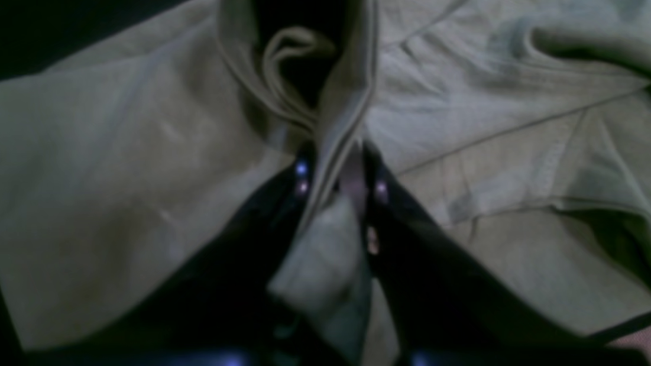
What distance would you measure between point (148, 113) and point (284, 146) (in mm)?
64

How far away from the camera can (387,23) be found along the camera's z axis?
129 mm

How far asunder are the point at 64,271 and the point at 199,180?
0.082 meters

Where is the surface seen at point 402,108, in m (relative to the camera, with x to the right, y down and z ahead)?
(0.032, -0.031, 0.131)

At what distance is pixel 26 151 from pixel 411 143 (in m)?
0.181

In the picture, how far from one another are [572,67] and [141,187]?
0.189 metres

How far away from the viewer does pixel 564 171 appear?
124 millimetres

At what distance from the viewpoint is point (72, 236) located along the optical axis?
0.154 meters

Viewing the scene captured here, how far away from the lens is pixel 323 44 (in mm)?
118

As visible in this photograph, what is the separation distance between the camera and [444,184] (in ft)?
0.429

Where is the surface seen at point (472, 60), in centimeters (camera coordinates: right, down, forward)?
(6.1, -5.1, 13.0)

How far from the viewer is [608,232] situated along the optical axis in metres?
0.127

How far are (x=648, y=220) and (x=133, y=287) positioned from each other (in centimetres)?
21.7

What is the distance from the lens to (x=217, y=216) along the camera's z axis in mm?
143

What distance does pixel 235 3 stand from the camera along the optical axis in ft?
0.383

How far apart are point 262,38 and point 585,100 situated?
0.430 feet

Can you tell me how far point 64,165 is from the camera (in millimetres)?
153

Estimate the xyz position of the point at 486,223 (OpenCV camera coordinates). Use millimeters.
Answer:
(68, 17, 134)
